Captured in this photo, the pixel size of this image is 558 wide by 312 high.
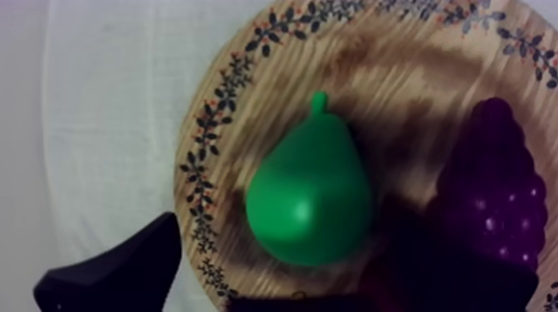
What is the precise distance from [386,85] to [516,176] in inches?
3.67

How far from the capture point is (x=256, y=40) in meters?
0.20

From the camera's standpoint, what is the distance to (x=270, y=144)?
0.21 meters

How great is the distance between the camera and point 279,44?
0.637 ft

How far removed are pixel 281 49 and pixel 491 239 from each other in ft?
0.54

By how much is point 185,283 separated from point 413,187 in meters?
0.21

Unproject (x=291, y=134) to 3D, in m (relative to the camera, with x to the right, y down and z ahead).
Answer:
(0.007, -0.013, 0.179)

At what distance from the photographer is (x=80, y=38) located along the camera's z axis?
275 mm

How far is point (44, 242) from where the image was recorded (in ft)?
1.09

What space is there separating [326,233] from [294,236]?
0.052 ft

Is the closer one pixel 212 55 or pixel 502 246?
pixel 502 246

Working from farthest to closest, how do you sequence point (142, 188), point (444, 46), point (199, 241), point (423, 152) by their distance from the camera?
point (142, 188), point (199, 241), point (423, 152), point (444, 46)

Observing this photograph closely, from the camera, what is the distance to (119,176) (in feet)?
0.92

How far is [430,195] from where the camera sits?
18.4 cm

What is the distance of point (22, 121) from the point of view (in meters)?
0.30

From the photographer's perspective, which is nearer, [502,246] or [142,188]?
[502,246]

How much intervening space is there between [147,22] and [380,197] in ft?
0.76

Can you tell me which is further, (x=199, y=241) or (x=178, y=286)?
(x=178, y=286)

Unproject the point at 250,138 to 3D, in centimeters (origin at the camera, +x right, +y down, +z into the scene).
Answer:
(-1.9, -1.3, 21.6)

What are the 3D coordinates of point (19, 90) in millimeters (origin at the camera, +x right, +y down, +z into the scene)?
(-312, -83, 286)

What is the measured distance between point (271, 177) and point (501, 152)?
0.389 feet

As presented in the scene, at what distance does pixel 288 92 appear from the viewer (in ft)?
0.66

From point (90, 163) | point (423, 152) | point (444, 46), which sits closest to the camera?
point (444, 46)
